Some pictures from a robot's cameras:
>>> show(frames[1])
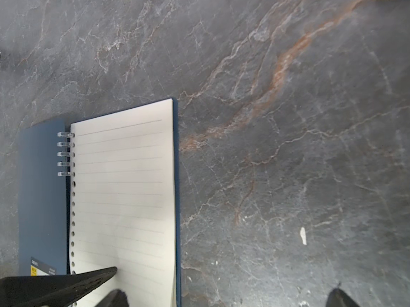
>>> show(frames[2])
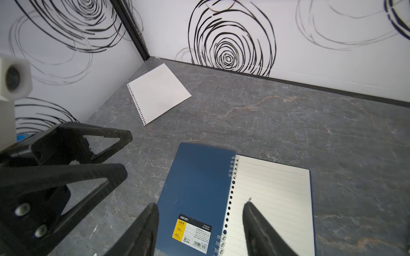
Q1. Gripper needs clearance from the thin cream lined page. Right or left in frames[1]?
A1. right

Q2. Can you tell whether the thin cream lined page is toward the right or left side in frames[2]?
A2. right

